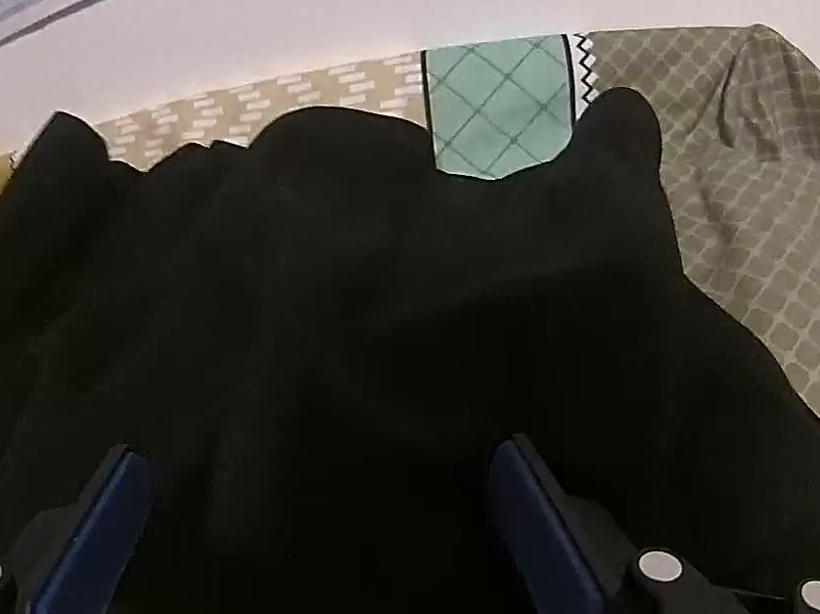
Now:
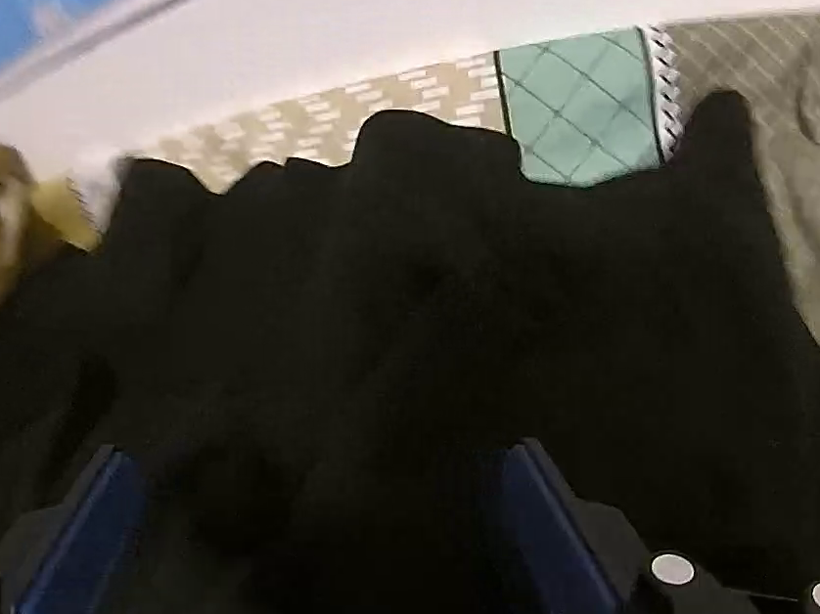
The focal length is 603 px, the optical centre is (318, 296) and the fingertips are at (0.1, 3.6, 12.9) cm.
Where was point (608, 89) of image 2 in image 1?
[529, 90]
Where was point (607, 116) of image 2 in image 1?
[527, 116]
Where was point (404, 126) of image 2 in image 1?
[329, 118]
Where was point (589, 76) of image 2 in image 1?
[511, 78]
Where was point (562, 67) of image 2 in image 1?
[485, 68]
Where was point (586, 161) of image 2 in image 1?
[502, 157]
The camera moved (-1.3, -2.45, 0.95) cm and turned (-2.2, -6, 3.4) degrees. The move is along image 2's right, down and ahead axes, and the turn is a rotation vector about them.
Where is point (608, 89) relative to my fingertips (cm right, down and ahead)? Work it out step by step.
In image 1: (529, 90)
Lens distortion: too large to triangulate
Estimated depth ~ 28.8 cm
Right of the camera ~ 15.8 cm
Down from the camera ~ -11.3 cm
From the fingertips = (right, down, depth) - fingertips = (15.8, -11.3, 28.8) - (0.1, 3.6, 12.9) = (15.7, -14.9, 15.9) cm
Would the fingertips close on that exact spot? no
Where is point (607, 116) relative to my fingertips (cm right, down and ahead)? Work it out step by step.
In image 1: (527, 116)
Lens distortion: too large to triangulate
Estimated depth ~ 29.3 cm
Right of the camera ~ 15.8 cm
Down from the camera ~ -9.9 cm
From the fingertips = (right, down, depth) - fingertips = (15.8, -9.9, 29.3) - (0.1, 3.6, 12.9) = (15.7, -13.5, 16.4) cm
Would the fingertips close on that exact spot? no
